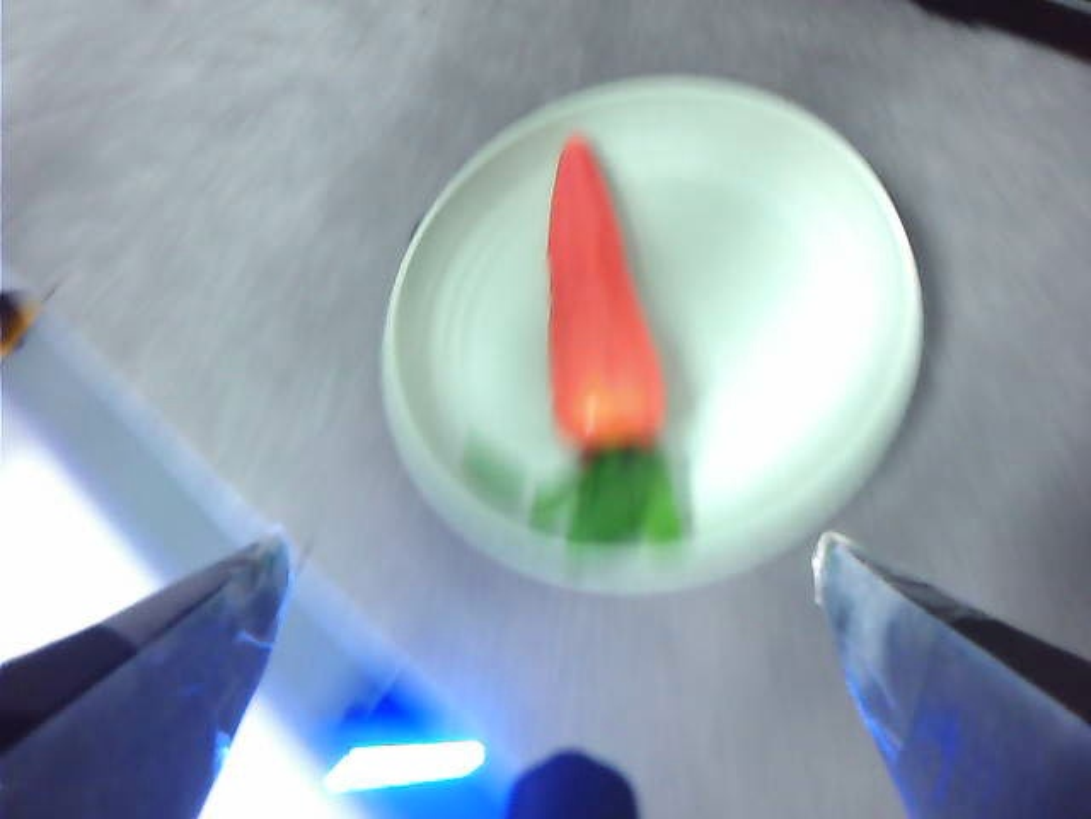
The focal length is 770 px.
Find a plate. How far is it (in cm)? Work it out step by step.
Location: (785, 307)
Edges: (403, 460), (895, 213)
Size in pixels = √((895 − 403)² + (460 − 213)²) = 551 px
Actual size ≈ 21.1 cm
Distance = focal length × actual size ÷ size in pixels = 770 × 21.1 ÷ 551 = 29.5 cm
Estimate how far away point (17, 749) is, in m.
0.054
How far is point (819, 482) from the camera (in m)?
0.262
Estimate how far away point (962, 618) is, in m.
0.080
